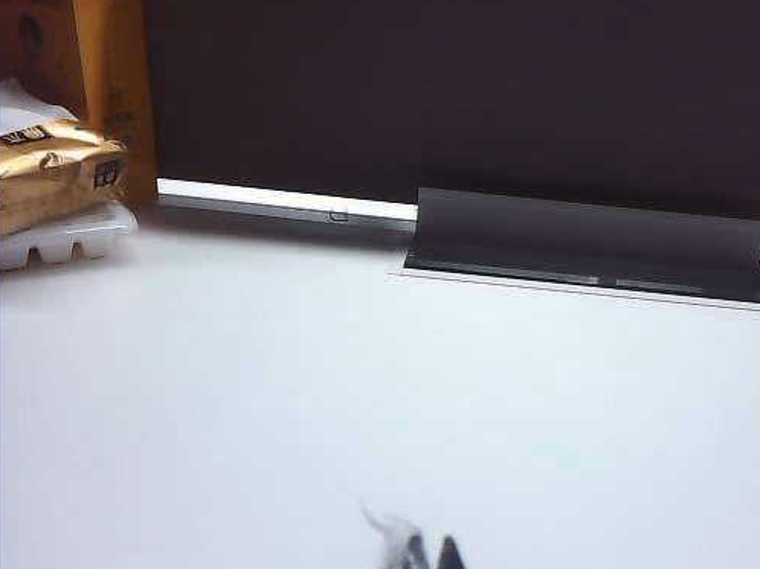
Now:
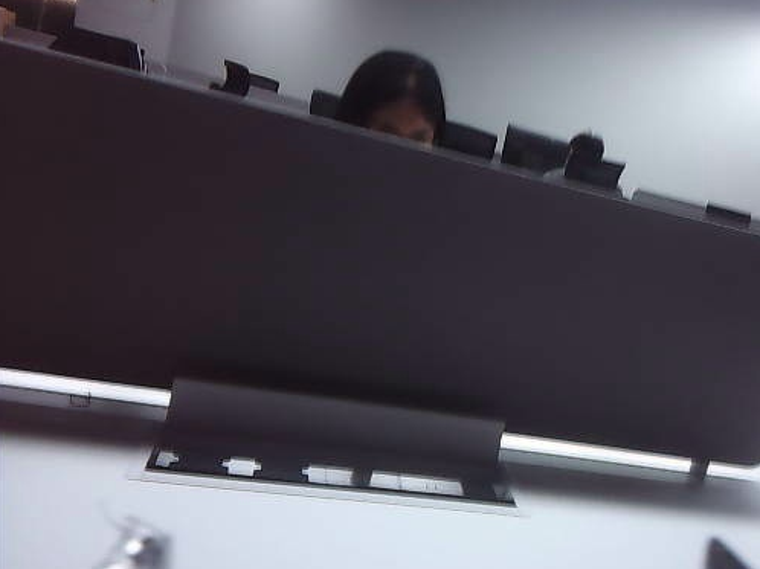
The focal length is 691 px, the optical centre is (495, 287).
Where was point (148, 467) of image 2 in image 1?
[405, 266]
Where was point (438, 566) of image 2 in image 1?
[709, 355]
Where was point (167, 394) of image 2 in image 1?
[414, 207]
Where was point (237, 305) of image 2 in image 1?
[470, 107]
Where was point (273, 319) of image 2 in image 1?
[507, 120]
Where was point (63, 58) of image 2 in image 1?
out of view
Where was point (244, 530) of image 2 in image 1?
[502, 316]
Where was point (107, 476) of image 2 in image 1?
[371, 272]
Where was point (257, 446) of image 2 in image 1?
[502, 250]
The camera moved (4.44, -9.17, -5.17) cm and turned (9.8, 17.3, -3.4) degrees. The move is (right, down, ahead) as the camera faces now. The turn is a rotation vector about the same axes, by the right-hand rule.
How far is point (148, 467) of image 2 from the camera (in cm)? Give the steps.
Match in image 1: (405, 266)
Lens distortion: small
Corrected for the turn = (405, 266) rotated by (-9.8, -17.3, 3.4) degrees = (172, 377)
Shift in y = 377 - 467 = -90 px
Pixels from centre = 377 - 287 = 90 px
Depth = (focal length * move down - pixels from centre * move ahead) / shift = (691 * (-9.17) - 90 * (-5.17)) / (-90) = (-6336.47 - (-465.3)) / (-90) = -5871.17 / (-90) = 65.2 cm
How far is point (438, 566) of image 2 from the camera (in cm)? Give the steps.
Match in image 1: (709, 355)
Lens distortion: small
Corrected for the turn = (709, 355) rotated by (-9.8, -17.3, 3.4) degrees = (489, 479)
Shift in y = 479 - 566 = -87 px
Pixels from centre = 479 - 287 = 192 px
Depth = (focal length * move down - pixels from centre * move ahead) / shift = (691 * (-9.17) - 192 * (-5.17)) / (-87) = (-6336.47 - (-992.64)) / (-87) = -5343.83 / (-87) = 61.4 cm
